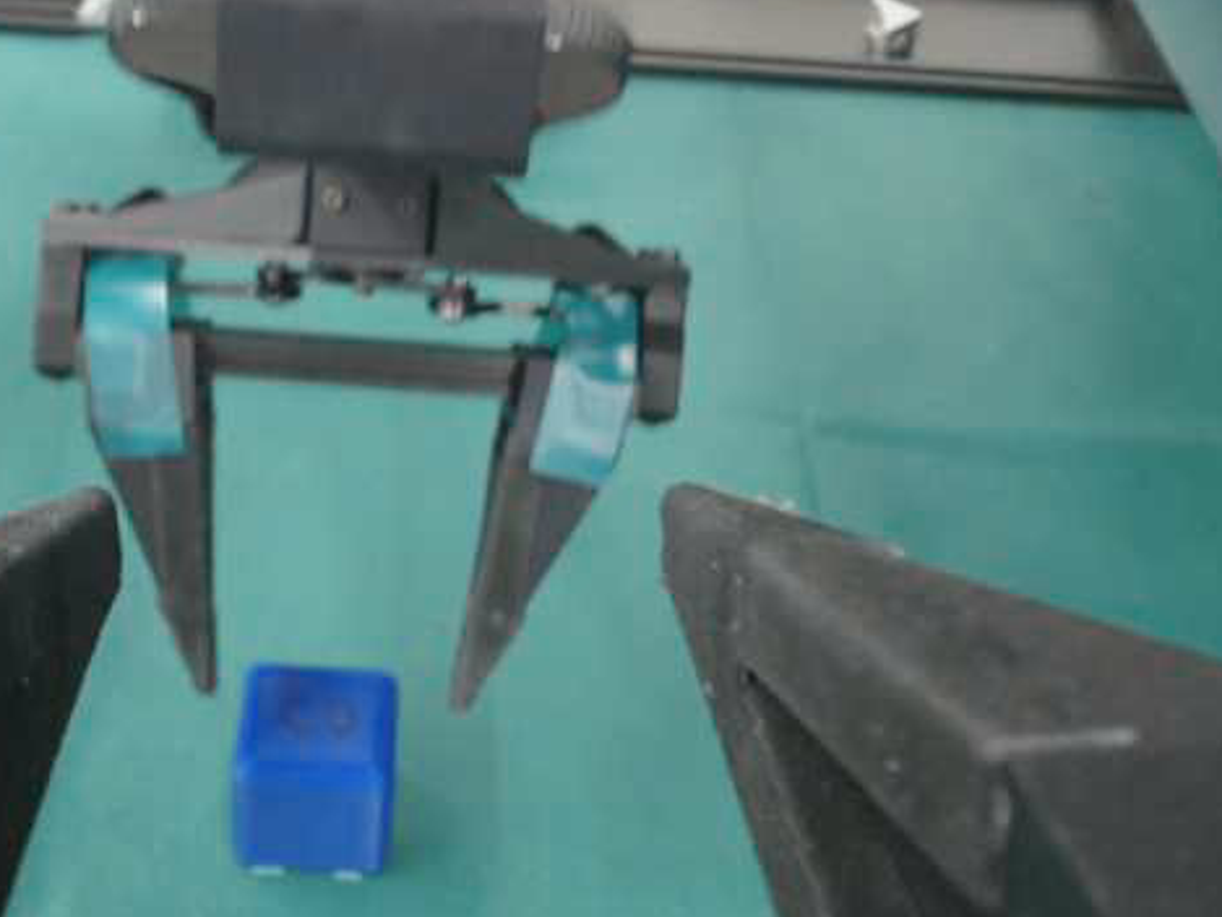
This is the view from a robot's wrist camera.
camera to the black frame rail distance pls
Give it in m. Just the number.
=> 0.776
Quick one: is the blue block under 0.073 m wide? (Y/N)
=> Y
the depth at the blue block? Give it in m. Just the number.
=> 0.407
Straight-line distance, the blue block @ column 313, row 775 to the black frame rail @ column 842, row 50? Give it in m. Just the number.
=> 0.504
